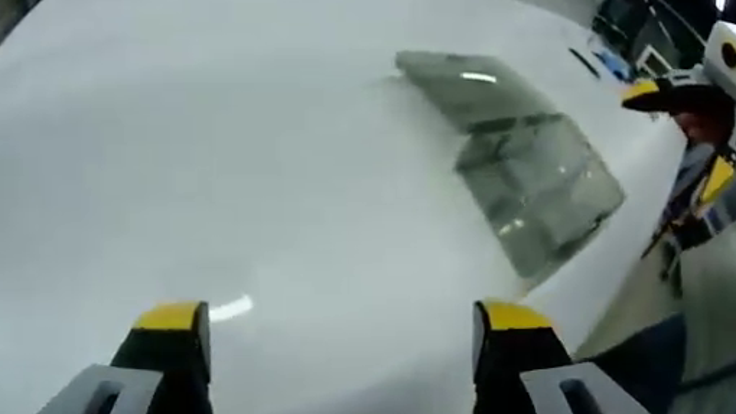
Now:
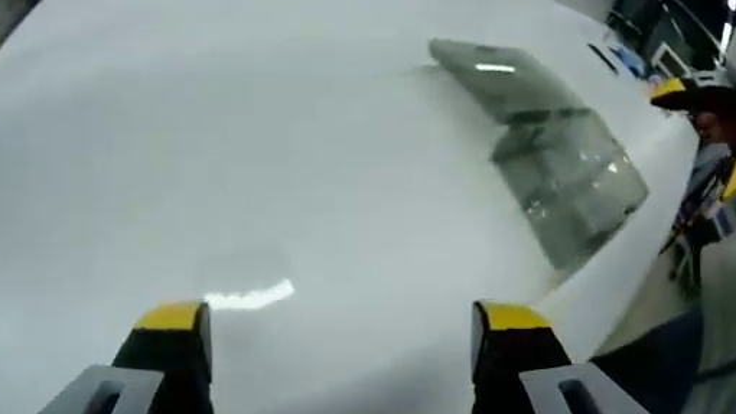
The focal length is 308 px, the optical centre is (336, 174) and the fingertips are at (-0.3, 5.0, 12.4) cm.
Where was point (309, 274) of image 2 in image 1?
[293, 284]
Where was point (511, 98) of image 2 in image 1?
[477, 107]
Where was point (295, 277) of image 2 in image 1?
[279, 287]
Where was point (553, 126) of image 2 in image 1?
[519, 133]
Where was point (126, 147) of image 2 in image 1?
[114, 158]
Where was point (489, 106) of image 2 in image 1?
[453, 115]
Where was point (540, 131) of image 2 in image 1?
[506, 139]
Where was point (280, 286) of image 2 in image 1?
[266, 295]
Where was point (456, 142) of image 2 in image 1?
[422, 152]
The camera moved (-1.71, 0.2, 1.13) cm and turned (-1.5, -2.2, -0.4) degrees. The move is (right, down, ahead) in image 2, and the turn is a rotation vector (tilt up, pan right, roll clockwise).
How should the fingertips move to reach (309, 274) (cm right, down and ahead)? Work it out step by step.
In image 1: (293, 284)
Lens distortion: too large to triangulate
Depth ≈ 16.3 cm
Right of the camera ≈ -1.5 cm
Down from the camera ≈ 5.5 cm
Offset = (right, down, depth) - fingertips = (-1.5, 5.5, 16.3) - (-0.3, 5.0, 12.4) = (-1.2, 0.5, 3.9) cm
Would closing now pinch that exact spot? no
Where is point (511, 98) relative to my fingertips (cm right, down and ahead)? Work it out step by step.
In image 1: (477, 107)
Lens distortion: too large to triangulate
Depth ≈ 26.0 cm
Right of the camera ≈ 17.1 cm
Down from the camera ≈ -7.4 cm
Offset = (right, down, depth) - fingertips = (17.1, -7.4, 26.0) - (-0.3, 5.0, 12.4) = (17.4, -12.4, 13.6) cm
Would closing now pinch that exact spot? no
